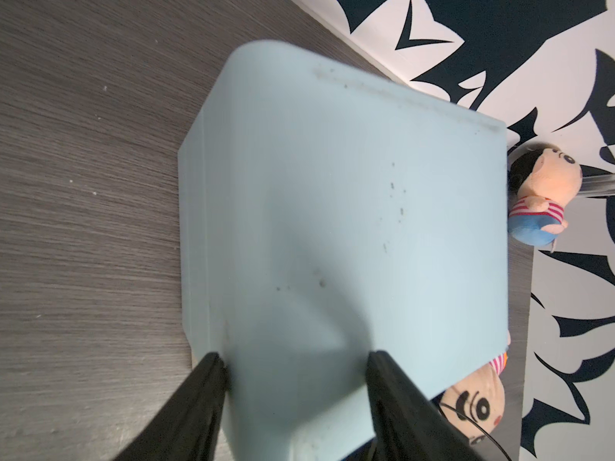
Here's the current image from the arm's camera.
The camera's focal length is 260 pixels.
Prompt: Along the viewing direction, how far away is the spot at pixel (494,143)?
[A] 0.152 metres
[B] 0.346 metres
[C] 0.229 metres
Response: A

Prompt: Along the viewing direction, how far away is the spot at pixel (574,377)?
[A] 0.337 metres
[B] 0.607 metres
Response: B

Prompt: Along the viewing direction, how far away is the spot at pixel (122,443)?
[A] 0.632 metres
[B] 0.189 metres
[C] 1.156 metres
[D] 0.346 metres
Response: B

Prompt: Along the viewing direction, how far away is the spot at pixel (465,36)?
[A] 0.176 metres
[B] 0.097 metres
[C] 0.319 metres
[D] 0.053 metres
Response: C

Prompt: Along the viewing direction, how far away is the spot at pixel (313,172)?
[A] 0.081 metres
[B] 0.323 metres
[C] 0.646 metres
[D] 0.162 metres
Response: A

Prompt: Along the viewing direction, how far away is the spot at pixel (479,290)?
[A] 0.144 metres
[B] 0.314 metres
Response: A

